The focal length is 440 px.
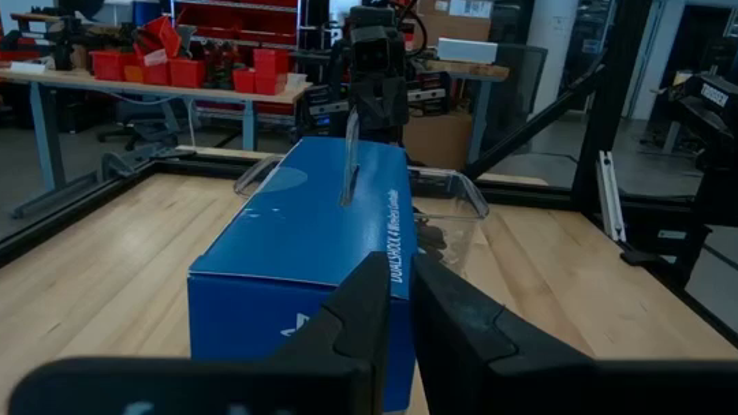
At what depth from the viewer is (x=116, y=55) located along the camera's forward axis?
2126 mm

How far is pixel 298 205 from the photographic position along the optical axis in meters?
0.18

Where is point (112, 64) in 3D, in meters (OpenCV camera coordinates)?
(-1.265, -0.705, 2.143)

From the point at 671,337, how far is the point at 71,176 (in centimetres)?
359.2

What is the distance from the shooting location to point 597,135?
2.330 ft

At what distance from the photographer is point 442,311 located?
0.08 meters

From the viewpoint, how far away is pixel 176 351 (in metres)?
0.36

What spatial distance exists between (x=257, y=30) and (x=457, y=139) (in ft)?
8.94

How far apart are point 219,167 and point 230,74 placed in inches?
64.14

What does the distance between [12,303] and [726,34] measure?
6.47 metres

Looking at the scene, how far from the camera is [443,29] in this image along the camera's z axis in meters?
2.48

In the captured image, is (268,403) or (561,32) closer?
(268,403)

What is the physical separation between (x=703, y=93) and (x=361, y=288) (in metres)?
0.84

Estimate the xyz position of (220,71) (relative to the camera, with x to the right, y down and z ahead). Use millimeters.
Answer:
(-750, -687, 2210)

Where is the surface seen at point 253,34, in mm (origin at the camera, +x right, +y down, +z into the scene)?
(-1098, -1643, 4153)

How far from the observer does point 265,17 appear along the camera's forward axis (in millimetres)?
4189

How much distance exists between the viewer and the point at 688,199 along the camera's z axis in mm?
804

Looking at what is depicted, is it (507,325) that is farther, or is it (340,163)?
(340,163)

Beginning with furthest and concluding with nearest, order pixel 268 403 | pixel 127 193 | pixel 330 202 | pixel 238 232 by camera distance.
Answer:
pixel 127 193
pixel 330 202
pixel 238 232
pixel 268 403

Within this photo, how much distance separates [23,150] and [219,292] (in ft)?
14.61

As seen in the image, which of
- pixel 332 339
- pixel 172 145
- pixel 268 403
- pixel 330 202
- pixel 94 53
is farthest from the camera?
pixel 172 145

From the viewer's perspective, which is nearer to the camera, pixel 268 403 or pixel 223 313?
pixel 268 403

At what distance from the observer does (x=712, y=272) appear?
2.60m
